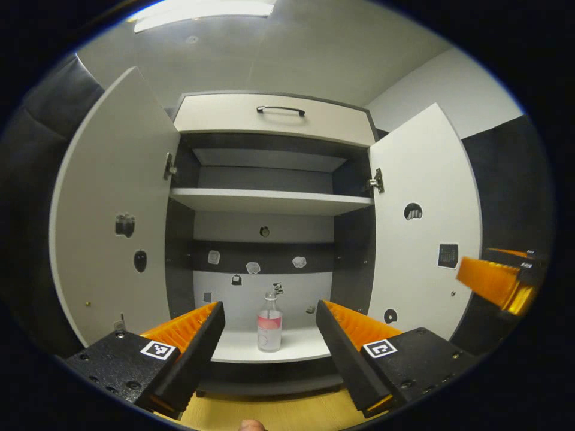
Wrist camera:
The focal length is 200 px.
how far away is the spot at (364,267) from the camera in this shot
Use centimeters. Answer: 46
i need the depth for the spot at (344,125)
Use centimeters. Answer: 42
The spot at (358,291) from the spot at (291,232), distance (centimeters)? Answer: 30
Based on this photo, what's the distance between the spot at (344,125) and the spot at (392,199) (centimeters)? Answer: 23
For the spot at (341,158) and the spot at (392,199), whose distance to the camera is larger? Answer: spot at (341,158)
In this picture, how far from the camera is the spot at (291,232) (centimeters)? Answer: 64
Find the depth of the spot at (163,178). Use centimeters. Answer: 31
